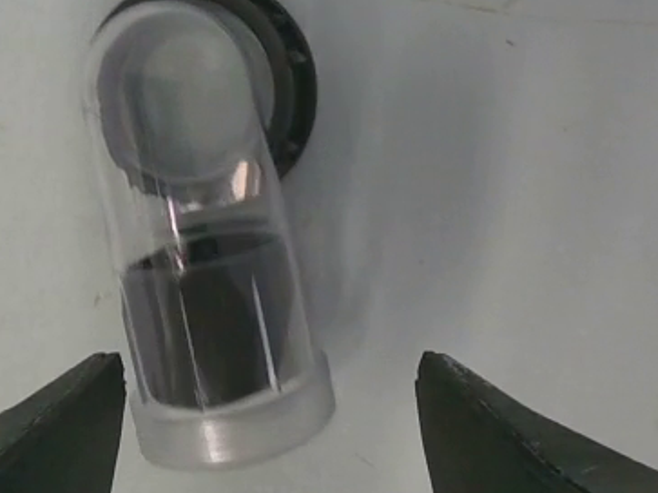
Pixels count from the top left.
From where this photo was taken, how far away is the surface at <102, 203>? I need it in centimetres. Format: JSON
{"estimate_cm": 23.1}
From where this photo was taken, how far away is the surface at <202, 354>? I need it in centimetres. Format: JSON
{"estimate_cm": 17.7}
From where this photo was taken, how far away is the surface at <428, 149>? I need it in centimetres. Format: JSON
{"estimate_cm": 21.3}
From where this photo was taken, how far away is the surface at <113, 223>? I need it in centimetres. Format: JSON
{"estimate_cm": 23.2}
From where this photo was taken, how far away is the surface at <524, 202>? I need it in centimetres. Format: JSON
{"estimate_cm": 21.2}
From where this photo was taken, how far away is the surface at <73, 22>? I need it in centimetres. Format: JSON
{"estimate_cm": 22.3}
